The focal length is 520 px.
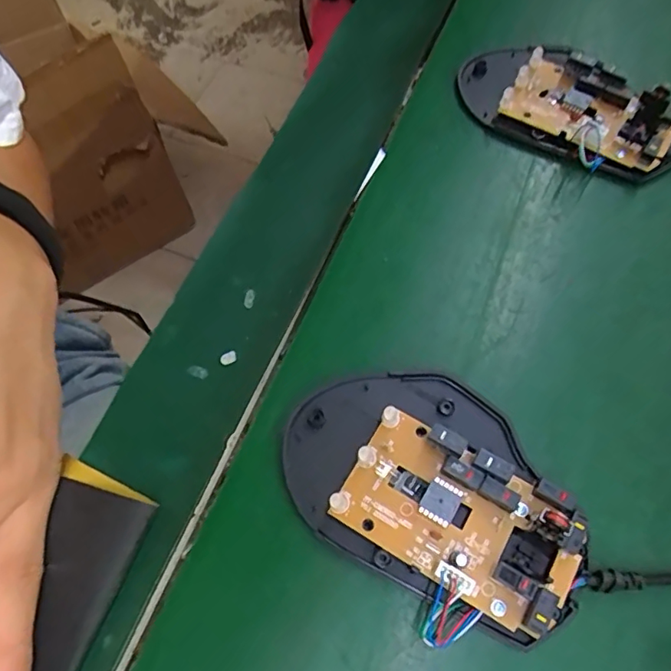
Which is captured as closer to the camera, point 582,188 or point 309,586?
point 309,586

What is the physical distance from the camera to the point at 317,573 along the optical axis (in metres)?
0.176

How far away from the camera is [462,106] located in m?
0.277

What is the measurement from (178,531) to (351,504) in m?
0.061

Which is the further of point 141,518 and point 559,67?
point 559,67

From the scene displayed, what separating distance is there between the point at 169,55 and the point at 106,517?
5.381ft

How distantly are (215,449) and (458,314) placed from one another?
11.1cm

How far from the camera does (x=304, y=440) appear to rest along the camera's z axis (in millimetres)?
195

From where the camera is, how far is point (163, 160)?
104.2cm

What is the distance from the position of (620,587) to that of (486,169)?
189mm

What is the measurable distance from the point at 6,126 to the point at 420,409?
0.313 m

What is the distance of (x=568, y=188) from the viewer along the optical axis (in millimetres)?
253

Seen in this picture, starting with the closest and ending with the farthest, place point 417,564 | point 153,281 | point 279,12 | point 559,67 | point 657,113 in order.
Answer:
point 417,564 < point 657,113 < point 559,67 < point 153,281 < point 279,12

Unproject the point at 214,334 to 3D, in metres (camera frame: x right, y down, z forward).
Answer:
(-0.050, 0.000, 0.217)

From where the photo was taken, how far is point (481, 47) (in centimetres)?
29.3

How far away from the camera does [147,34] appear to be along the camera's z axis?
158.1 centimetres

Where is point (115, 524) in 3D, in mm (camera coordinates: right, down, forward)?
(-75, 65, 179)

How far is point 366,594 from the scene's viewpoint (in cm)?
17.2

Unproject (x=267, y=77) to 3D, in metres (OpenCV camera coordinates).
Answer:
(-0.187, -0.711, 1.472)

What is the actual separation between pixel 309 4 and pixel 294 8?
2.840 ft

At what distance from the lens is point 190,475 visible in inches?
7.45

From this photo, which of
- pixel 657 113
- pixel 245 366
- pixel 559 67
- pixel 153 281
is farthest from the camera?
pixel 153 281

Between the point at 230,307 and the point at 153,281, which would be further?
the point at 153,281
